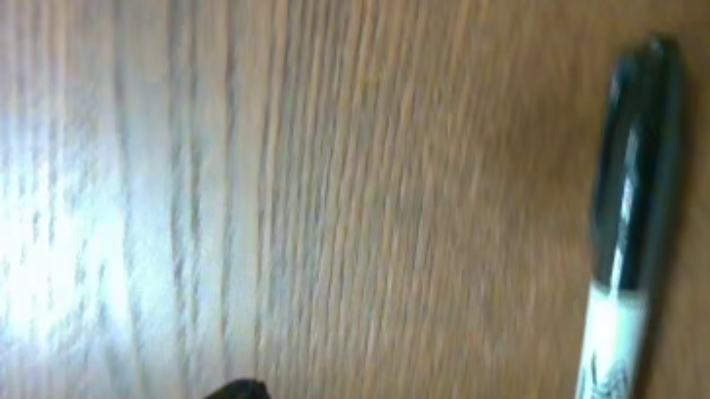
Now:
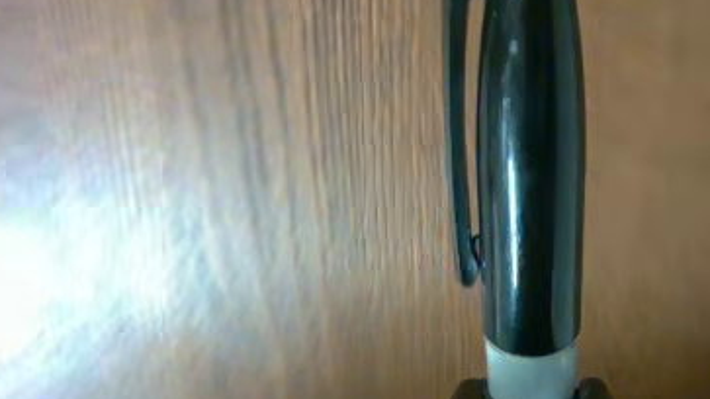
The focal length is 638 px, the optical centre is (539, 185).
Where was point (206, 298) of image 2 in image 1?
[102, 347]
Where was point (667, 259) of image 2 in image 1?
[673, 386]
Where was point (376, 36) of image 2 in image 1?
[361, 73]
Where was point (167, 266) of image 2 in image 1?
[59, 311]
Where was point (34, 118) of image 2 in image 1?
out of view
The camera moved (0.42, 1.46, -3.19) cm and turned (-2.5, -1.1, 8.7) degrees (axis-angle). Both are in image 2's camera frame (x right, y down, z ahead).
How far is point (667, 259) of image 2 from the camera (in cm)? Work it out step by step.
Match in image 1: (673, 386)
Lens distortion: small
Corrected for the turn = (673, 386) rotated by (2.5, 1.1, -8.7) degrees = (711, 334)
Disparity in y = 334 - 259 = 75 px
Pixels from centre = 334 - 185 = 149 px
Depth = (focal length * move down - pixels from centre * move ahead) / disparity = (638 * 1.46 - 149 * (-3.19)) / 75 = (931.48 - (-475.31)) / 75 = 1406.79 / 75 = 18.8 cm
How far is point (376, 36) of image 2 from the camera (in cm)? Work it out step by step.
Match in image 1: (361, 73)
Lens distortion: small
Corrected for the turn = (361, 73) rotated by (2.5, 1.1, -8.7) degrees = (356, 72)
Disparity in y = 72 - 36 = 36 px
Pixels from centre = 72 - 185 = -113 px
Depth = (focal length * move down - pixels from centre * move ahead) / disparity = (638 * 1.46 - (-113) * (-3.19)) / 36 = (931.48 - 360.47) / 36 = 571.01 / 36 = 15.9 cm
